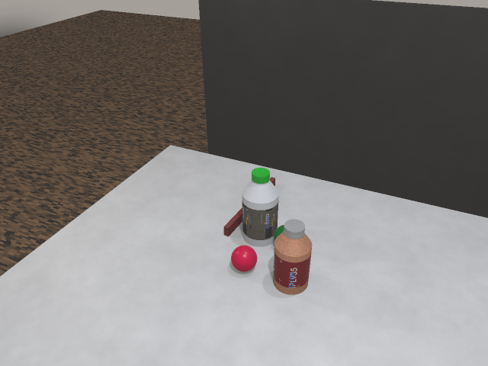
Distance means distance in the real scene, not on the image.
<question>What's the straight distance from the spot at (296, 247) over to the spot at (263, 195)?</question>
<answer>4.7 inches</answer>
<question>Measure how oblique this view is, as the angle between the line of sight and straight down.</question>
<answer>57°</answer>
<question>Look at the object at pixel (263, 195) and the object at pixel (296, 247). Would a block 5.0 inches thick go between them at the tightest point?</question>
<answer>nope</answer>
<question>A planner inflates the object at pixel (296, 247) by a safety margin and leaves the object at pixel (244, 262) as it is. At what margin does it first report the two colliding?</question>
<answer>1.2 inches</answer>
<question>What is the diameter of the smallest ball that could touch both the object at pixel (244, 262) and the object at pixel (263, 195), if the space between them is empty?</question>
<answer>1.4 inches</answer>
